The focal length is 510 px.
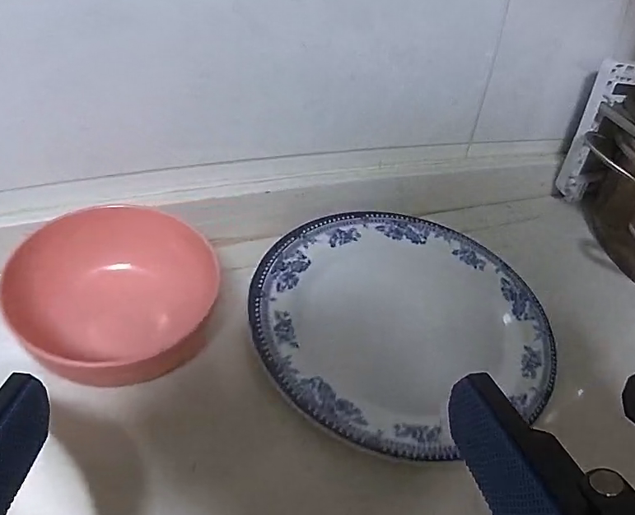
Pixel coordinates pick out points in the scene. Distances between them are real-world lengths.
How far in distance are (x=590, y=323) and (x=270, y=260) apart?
0.27 m

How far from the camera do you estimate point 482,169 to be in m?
0.45

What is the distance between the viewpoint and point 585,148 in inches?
18.16

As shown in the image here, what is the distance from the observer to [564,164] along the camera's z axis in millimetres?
482

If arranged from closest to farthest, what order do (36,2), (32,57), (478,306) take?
1. (36,2)
2. (32,57)
3. (478,306)

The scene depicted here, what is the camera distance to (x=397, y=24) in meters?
0.33

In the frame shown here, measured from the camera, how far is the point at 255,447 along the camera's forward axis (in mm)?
260

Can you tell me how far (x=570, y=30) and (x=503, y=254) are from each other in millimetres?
219

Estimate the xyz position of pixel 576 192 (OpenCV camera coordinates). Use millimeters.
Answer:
(292, -69, 510)

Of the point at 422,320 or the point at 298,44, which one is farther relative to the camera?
the point at 422,320

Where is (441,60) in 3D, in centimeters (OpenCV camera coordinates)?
(10.0, -15.1, 36.6)

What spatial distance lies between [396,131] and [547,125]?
18.9 cm

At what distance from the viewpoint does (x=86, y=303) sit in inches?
11.56

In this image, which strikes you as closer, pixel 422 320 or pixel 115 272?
pixel 115 272

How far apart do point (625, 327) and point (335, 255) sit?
26.3cm

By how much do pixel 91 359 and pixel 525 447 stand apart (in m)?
0.25

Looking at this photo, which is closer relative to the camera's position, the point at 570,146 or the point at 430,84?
the point at 430,84

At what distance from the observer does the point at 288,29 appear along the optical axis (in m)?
0.30

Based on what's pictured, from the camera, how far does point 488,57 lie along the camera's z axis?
1.248 feet

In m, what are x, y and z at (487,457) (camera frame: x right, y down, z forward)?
(0.036, 0.041, 0.095)

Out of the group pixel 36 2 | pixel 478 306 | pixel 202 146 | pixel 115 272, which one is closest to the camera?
pixel 36 2

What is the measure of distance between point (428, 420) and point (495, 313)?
0.378 feet

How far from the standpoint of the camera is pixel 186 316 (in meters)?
0.29
